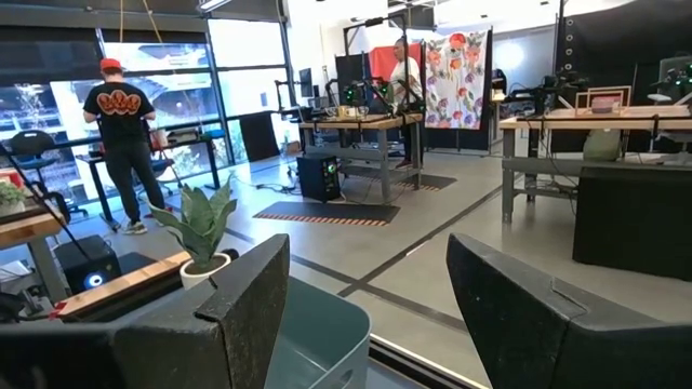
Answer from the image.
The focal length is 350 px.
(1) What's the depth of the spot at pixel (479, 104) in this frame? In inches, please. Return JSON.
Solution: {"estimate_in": 176.6}
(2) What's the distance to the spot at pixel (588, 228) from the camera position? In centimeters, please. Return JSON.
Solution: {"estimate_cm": 212.8}
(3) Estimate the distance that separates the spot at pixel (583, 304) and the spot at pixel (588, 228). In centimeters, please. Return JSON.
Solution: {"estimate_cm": 253.4}
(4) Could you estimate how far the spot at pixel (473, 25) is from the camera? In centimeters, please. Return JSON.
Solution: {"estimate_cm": 475.8}
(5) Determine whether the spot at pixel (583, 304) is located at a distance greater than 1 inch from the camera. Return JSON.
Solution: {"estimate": true}
